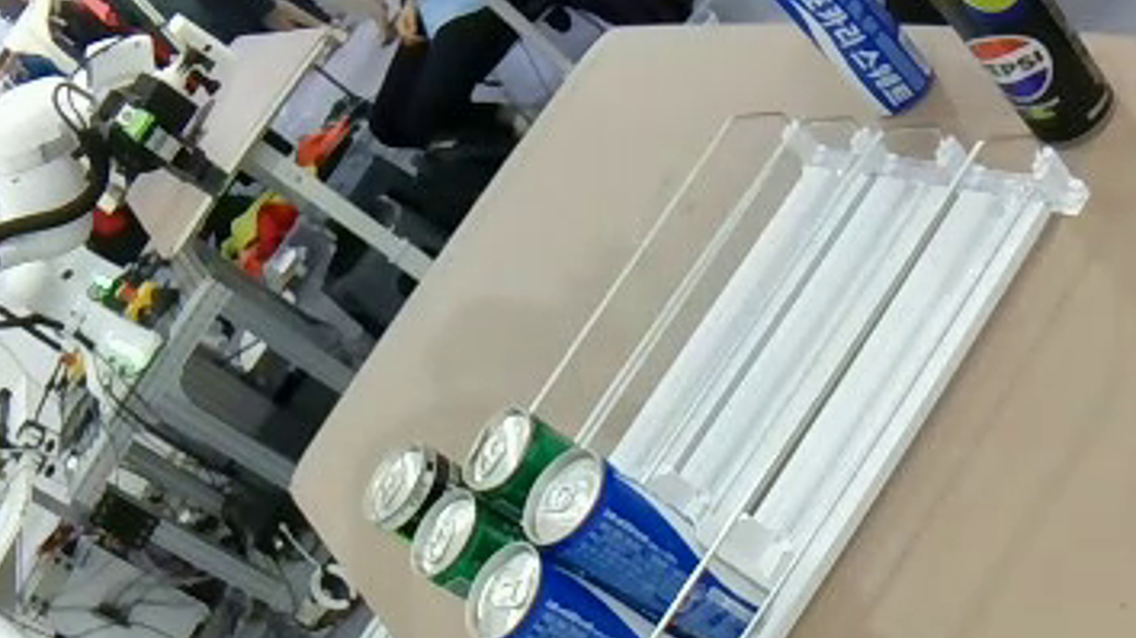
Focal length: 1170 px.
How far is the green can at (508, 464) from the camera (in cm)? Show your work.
True span ~ 4.8 cm
Endpoints: (485, 496), (540, 421)
Span in the image = sqrt((540 - 485)**2 + (496 - 421)**2) = 93 px
Distance from the camera = focal length * true span / span in the image = 1170 * 4.8 / 93 = 60.4 cm
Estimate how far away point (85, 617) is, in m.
3.343
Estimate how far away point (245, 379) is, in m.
3.143
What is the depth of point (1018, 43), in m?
0.568
